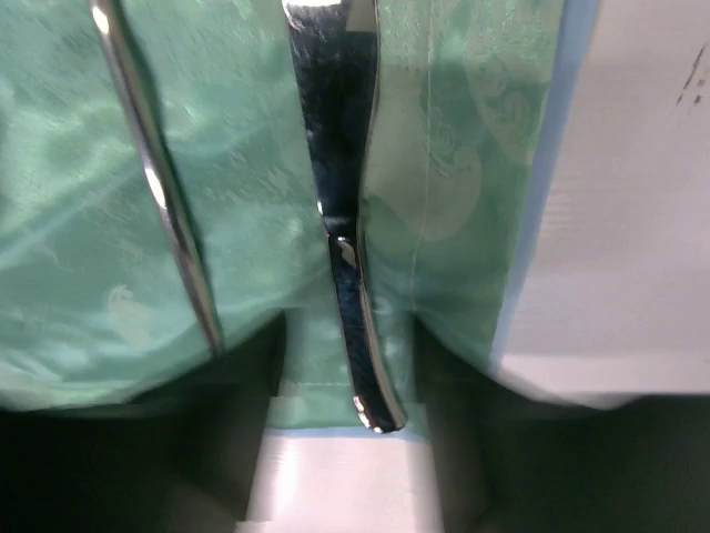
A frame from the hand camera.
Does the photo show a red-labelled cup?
Nope
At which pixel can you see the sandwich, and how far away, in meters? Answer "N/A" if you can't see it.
N/A
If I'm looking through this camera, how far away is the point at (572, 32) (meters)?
Approx. 0.101 metres
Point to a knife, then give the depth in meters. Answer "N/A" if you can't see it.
(346, 222), 0.131 metres
